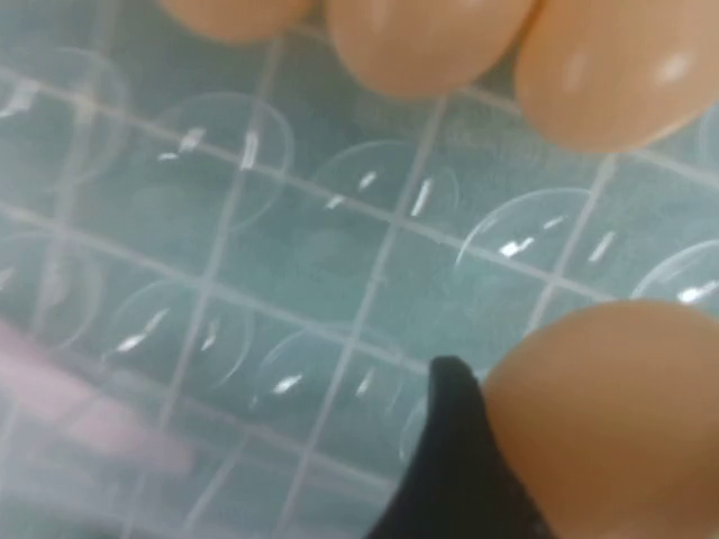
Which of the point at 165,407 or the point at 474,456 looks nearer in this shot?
the point at 474,456

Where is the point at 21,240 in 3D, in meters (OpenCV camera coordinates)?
(-0.105, -0.012, 0.218)

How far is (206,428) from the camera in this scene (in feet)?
0.737

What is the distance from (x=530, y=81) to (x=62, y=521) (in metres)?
0.210

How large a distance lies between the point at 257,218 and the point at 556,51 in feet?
0.325

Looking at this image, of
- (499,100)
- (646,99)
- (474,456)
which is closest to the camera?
(474,456)

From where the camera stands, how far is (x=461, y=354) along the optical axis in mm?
208

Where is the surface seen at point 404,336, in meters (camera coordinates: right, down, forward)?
(0.017, 0.018, 0.210)

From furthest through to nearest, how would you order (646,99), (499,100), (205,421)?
(205,421) → (499,100) → (646,99)

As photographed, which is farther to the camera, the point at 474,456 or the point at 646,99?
the point at 646,99

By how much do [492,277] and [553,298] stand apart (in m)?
0.019

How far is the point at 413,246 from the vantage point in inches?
8.03

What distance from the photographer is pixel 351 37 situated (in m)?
0.157

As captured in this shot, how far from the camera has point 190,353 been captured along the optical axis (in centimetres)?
22.0

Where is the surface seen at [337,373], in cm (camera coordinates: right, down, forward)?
(-0.4, 3.1, 21.5)

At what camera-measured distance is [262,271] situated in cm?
21.1

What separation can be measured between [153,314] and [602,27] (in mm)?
153

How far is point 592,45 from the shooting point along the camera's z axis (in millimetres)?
144

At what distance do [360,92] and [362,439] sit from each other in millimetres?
108

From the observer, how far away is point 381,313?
0.210 m

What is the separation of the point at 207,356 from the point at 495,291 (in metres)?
0.094

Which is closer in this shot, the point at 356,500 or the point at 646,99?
the point at 646,99

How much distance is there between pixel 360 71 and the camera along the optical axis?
16.2 centimetres
